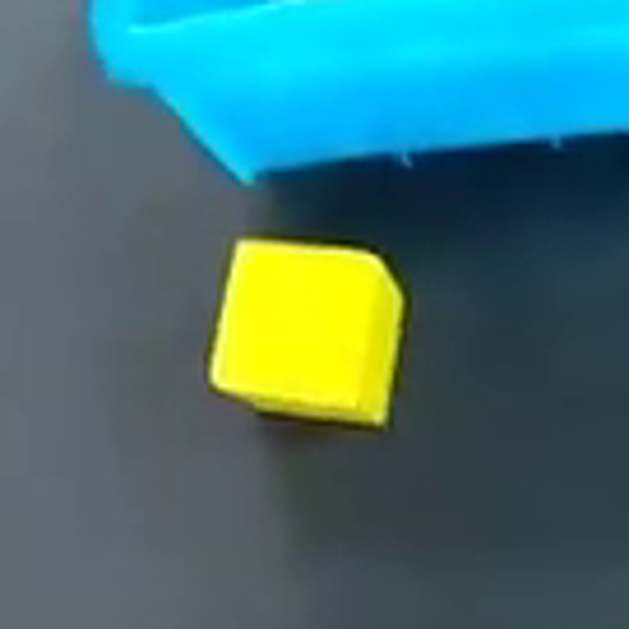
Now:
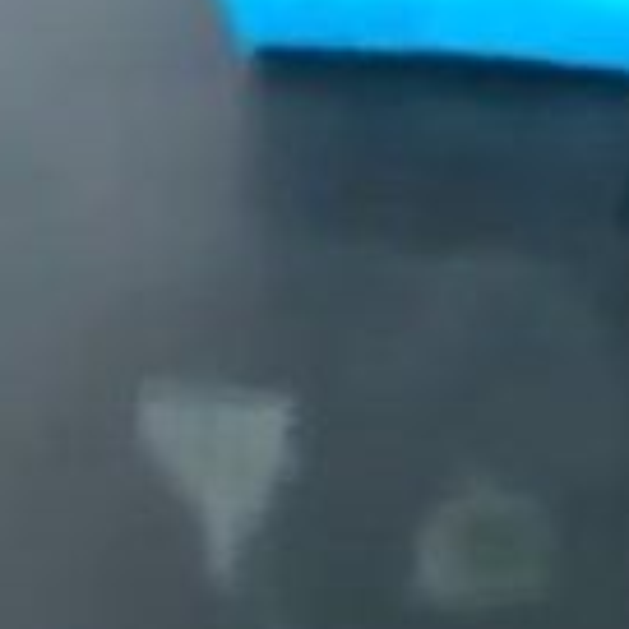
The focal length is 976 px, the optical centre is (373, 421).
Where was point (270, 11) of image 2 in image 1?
[280, 123]
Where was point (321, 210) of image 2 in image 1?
[470, 499]
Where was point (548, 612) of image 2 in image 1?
out of view
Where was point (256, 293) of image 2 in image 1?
out of view
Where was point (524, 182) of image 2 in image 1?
out of view
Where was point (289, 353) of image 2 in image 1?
out of view
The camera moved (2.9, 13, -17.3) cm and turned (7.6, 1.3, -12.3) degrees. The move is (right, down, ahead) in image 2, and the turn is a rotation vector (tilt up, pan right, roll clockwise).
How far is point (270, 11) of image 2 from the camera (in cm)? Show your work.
In image 1: (280, 123)
Lens distortion: too large to triangulate
Depth by eye ≈ 37.4 cm
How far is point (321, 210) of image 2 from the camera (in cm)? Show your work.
In image 1: (470, 499)
Lens distortion: small
Corrected for the turn = (470, 499) rotated by (-7.6, -1.3, 12.3) degrees = (416, 647)
Parallax in y = 647 - 210 = 437 px
Pixels from centre = 647 - 421 = 226 px
Depth = (focal length × move down - pixels from centre × move ahead) / parallax = (976 × 13 - 226 × (-17.3)) / 437 = (12688 - (-3909.8)) / 437 = 16597.8 / 437 = 38.0 cm
